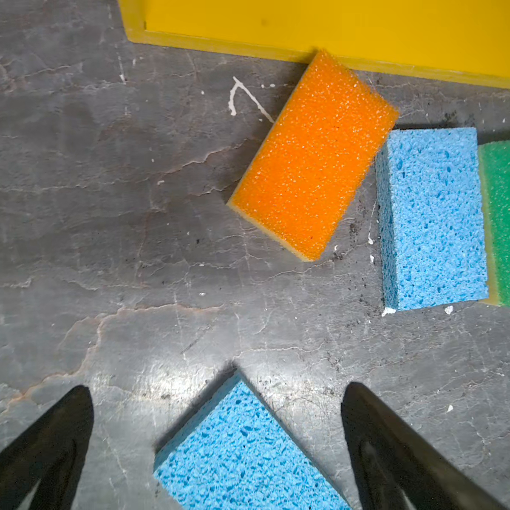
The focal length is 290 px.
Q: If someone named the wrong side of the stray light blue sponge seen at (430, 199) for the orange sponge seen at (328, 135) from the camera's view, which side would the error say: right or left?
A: right
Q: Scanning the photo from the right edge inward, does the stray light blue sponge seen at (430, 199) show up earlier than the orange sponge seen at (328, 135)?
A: yes
